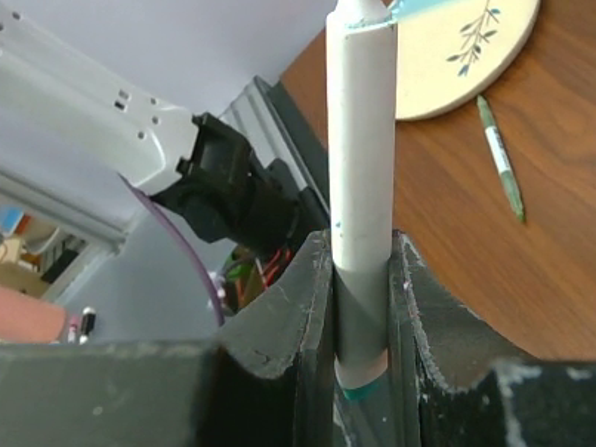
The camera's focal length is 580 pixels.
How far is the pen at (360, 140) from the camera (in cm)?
10.7
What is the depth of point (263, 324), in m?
0.088
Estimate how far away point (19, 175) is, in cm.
73.7
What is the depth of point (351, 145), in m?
0.109
